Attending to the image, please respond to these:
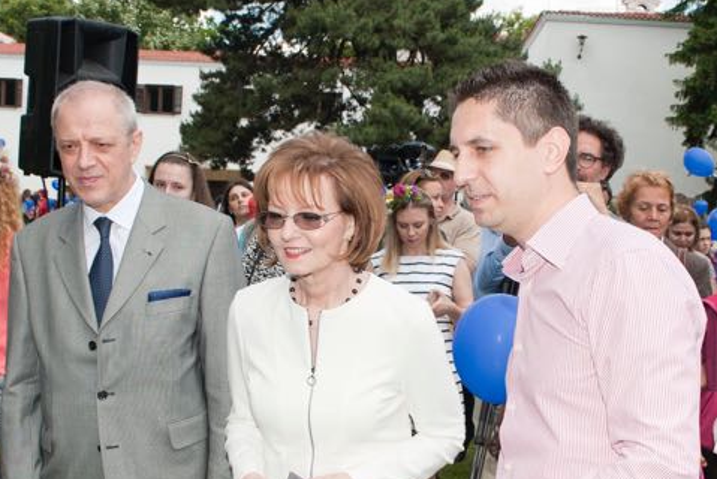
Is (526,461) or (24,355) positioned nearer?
(526,461)

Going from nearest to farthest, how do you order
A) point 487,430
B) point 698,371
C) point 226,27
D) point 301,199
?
point 698,371, point 301,199, point 487,430, point 226,27

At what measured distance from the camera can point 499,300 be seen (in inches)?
167

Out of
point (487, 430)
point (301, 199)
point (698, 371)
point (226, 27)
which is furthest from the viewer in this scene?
point (226, 27)

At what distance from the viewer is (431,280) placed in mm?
5570

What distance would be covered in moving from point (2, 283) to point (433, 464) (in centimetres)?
293

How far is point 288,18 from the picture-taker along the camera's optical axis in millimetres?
25669

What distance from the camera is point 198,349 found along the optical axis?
9.72ft

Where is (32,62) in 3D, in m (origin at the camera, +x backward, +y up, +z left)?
(-5.15, 0.86, 1.60)

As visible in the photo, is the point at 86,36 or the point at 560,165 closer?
the point at 560,165

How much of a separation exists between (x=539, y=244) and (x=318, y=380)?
794 millimetres

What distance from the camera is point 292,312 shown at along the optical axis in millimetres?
2628

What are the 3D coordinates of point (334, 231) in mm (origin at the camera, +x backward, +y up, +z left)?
(-2565, 18, 60)

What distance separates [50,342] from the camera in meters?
2.92

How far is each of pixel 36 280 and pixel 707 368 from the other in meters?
3.04

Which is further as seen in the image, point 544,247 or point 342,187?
point 342,187

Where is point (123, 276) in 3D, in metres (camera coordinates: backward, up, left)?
(-2.85, -0.10, 0.65)

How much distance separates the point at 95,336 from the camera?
2.85 metres

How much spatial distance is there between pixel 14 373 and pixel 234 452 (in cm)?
76

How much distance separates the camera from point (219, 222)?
3.01m

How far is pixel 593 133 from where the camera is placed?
4.55 meters

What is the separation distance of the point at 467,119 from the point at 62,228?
144 centimetres

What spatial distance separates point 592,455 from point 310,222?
0.96m
